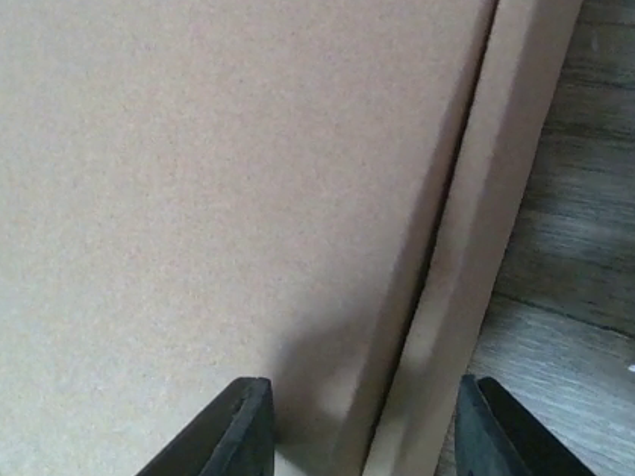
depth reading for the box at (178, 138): 11.0 cm
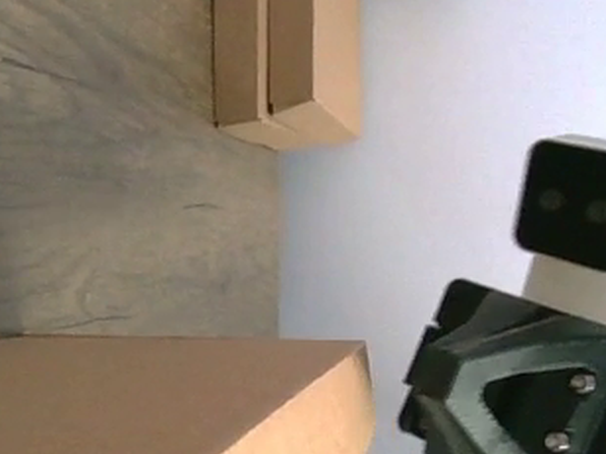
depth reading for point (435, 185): 71.8 cm
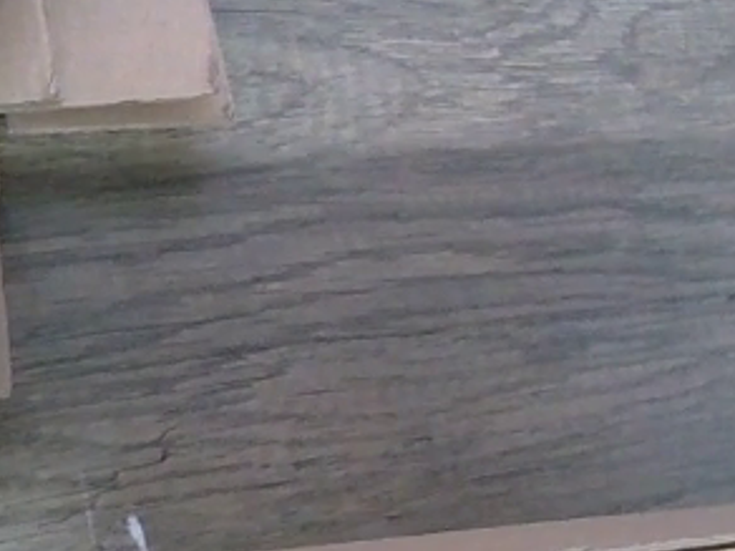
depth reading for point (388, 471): 25.5 cm
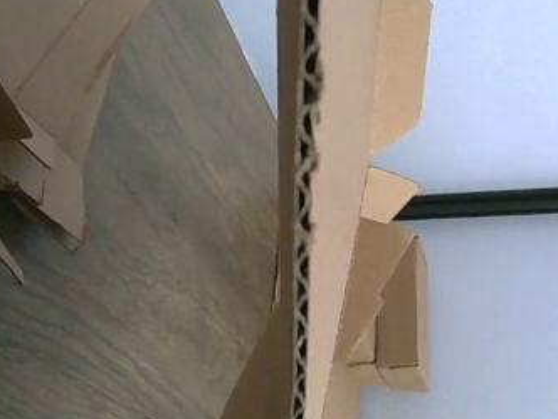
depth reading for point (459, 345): 90.5 cm
